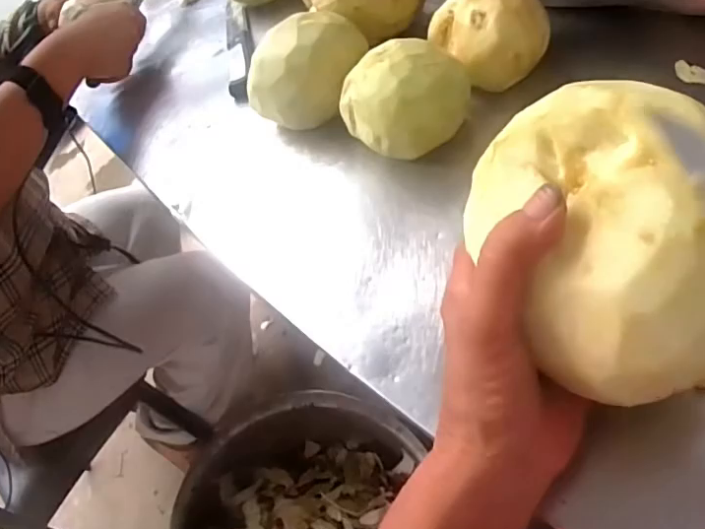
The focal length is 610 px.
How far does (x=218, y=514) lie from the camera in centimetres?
106.1

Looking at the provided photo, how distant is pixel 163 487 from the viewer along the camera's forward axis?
4.294 ft

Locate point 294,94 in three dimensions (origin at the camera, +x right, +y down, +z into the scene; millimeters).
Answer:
(-48, -119, 426)

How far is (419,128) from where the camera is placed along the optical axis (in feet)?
1.249

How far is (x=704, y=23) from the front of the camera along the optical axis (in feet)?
1.465

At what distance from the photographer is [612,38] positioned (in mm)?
468

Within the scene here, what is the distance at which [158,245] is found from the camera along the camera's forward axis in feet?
3.790

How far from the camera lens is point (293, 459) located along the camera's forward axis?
1160 millimetres

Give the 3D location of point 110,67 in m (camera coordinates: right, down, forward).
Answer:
(-0.279, -0.211, 0.601)

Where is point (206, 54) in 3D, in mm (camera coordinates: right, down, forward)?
(-177, -228, 638)

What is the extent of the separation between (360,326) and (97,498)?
1.306 m

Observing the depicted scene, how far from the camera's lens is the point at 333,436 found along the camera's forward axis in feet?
3.768

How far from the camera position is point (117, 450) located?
1.425m
